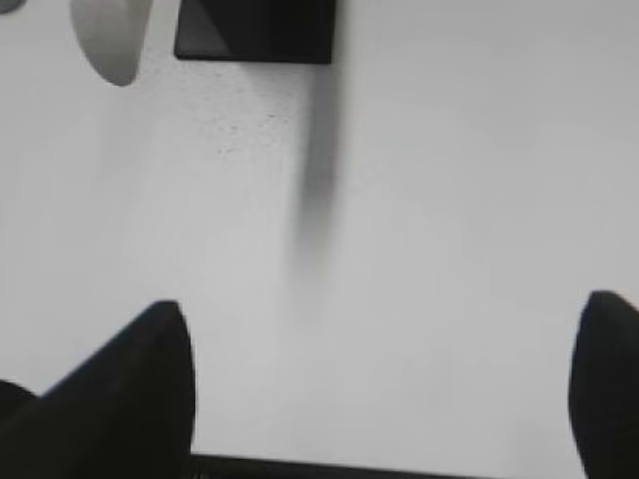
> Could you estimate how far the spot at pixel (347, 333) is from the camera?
0.338 metres
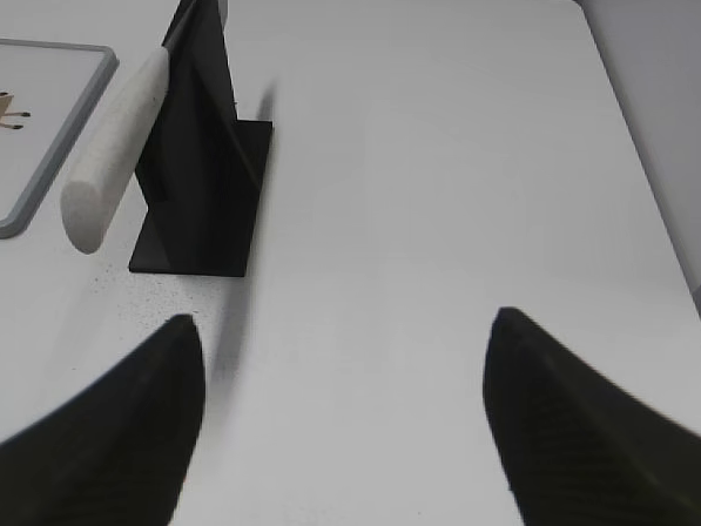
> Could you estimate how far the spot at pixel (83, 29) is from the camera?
0.560 metres
